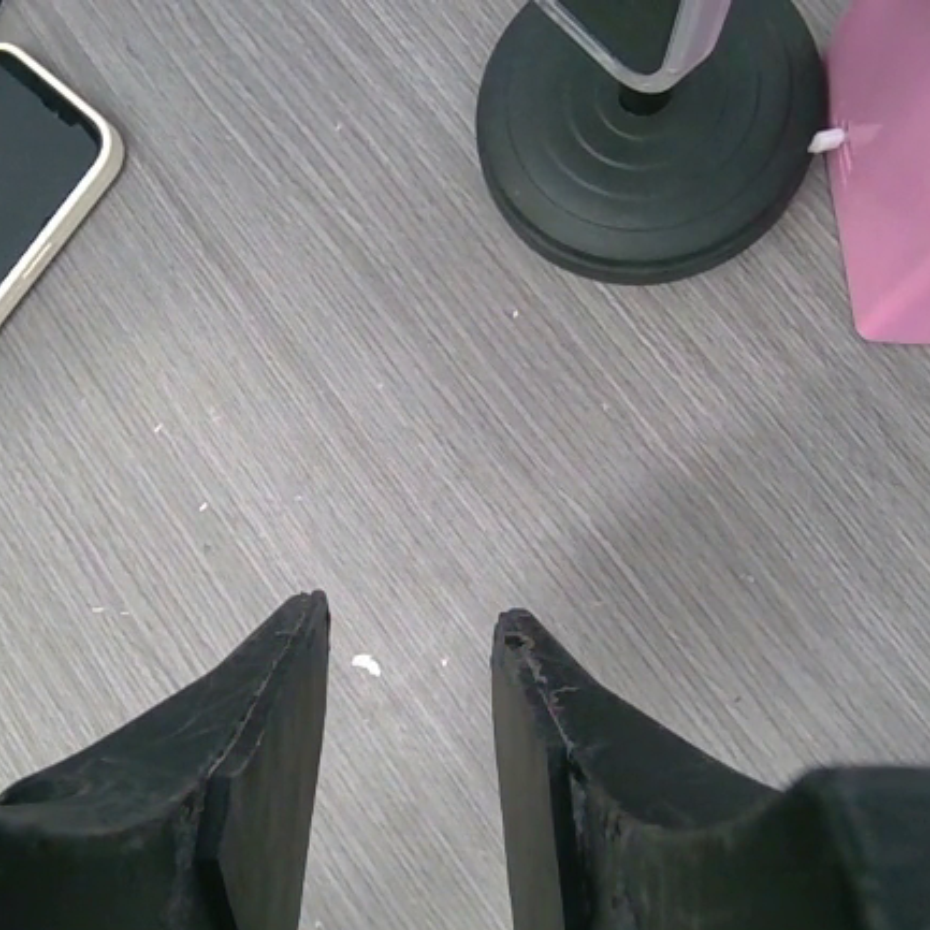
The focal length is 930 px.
The gap between the jaw tips and the phone stand at (643,177) is about 20.8 centimetres.
